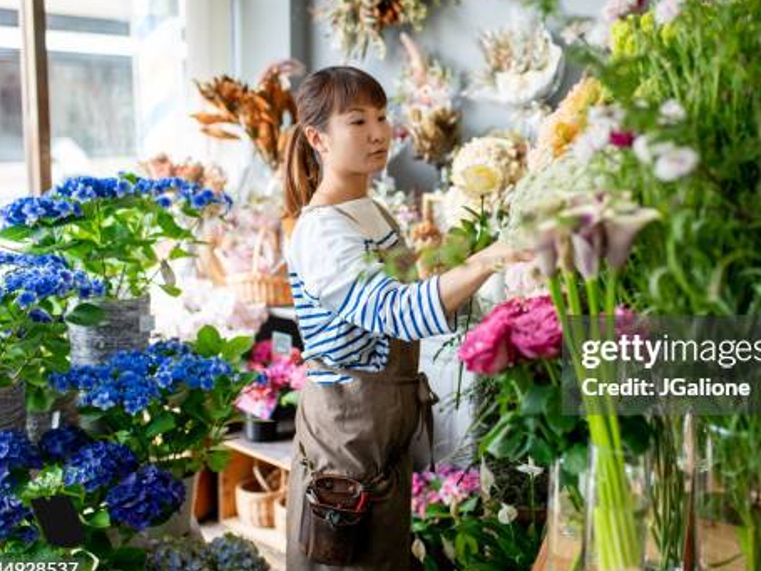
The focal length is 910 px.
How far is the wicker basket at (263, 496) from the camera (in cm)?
317.6
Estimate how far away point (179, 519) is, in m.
1.722
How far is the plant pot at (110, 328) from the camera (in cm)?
176.3
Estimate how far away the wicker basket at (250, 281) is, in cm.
316.0
